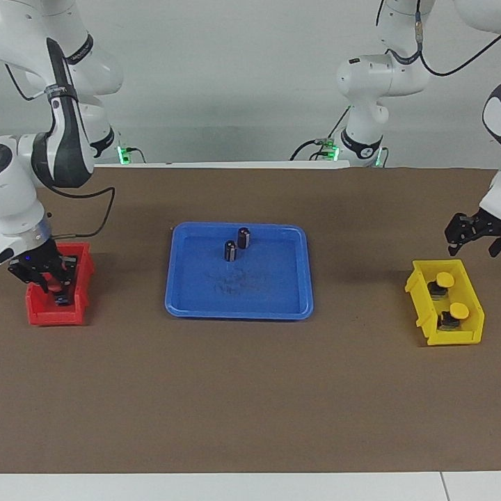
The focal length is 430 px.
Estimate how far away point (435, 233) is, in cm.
111.2
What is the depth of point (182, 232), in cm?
108.3
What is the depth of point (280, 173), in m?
1.237
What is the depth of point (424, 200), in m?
1.180
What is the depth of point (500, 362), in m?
0.916
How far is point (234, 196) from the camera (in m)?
1.177
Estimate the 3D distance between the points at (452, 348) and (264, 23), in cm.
124.6
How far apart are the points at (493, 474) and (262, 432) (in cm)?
42.9
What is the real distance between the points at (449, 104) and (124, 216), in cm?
152.6
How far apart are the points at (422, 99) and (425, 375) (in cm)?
137.4
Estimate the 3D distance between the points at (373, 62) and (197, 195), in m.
0.572
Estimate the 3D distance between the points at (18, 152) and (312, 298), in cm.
66.1
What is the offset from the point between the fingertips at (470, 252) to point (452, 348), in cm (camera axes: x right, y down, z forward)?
0.5, 20.7, 7.7
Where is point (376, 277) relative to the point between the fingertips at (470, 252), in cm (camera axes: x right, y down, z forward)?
-12.3, 6.2, 18.5
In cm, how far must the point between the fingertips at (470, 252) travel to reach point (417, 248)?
23.4
